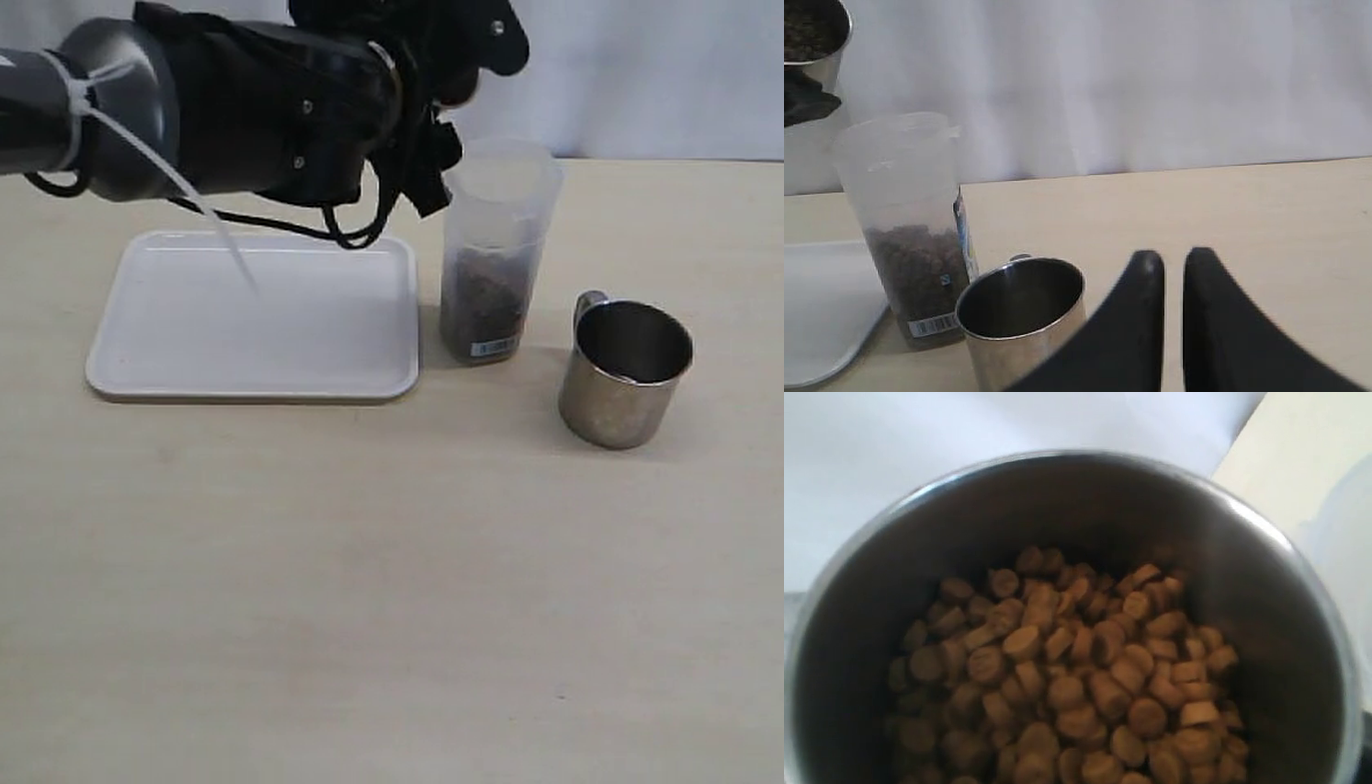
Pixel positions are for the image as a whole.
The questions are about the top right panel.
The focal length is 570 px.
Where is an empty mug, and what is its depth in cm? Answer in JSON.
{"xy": [1022, 316], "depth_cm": 42.3}
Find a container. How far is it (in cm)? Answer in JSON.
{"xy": [906, 219], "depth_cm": 40.9}
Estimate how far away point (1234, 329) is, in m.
0.083
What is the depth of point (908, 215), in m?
0.408
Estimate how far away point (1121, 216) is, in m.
0.634
